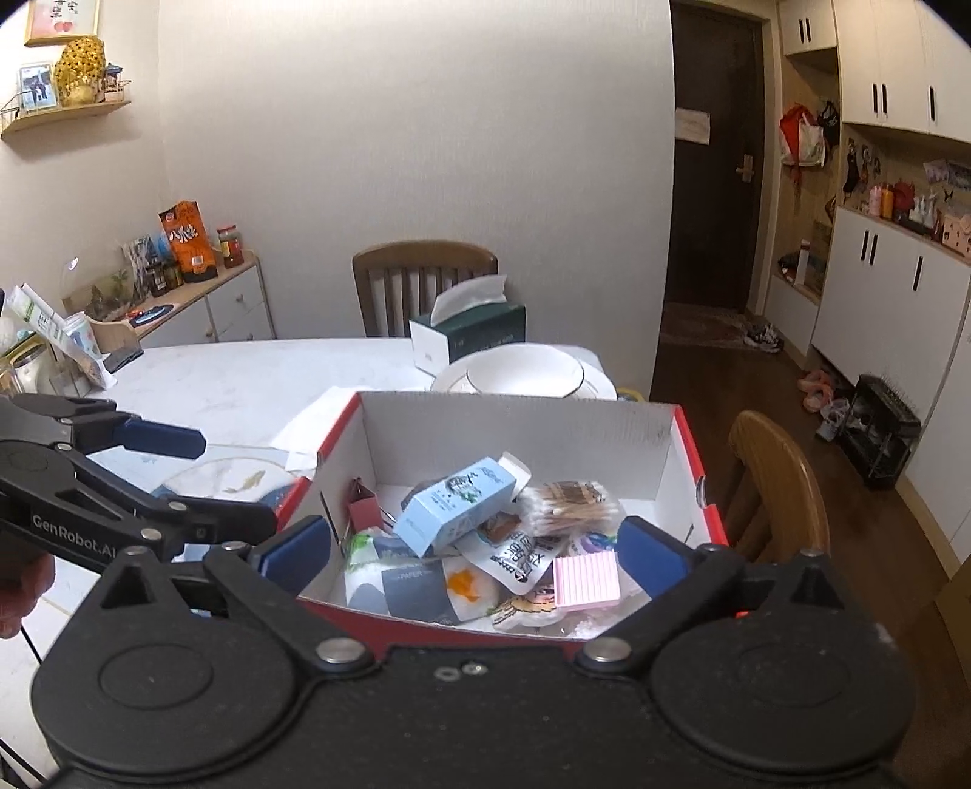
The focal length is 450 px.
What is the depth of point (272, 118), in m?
1.035
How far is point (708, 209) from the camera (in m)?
2.372
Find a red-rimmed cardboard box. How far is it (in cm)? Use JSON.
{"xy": [392, 439], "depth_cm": 40.4}
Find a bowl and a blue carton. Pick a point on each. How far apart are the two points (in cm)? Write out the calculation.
Bowl: pixel (521, 368), depth ≈ 47.3 cm
Blue carton: pixel (446, 510), depth ≈ 27.9 cm
Offset across the image ≈ 12.7 cm
Depth offset = 47.3 - 27.9 = 19.4 cm
Straight-line distance = √(offset across the image² + depth offset²) = √(12.7² + 19.4²) = 23.2 cm
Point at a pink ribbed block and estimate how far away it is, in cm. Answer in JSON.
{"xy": [584, 582], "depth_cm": 27.7}
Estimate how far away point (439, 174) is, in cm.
112.3
